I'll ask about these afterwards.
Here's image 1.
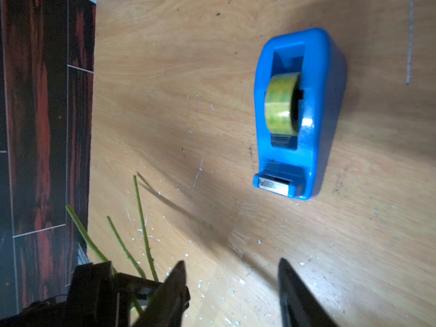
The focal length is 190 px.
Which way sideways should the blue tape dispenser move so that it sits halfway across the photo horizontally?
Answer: left
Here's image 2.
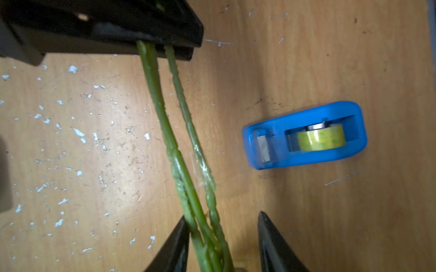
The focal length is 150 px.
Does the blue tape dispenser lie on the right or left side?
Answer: right
